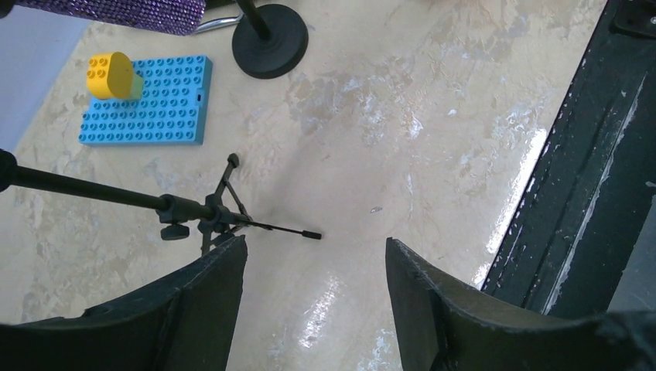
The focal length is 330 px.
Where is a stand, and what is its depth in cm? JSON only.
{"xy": [269, 36], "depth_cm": 45.3}
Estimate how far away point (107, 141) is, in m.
0.47
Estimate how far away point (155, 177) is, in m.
0.47
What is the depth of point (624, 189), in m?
0.34
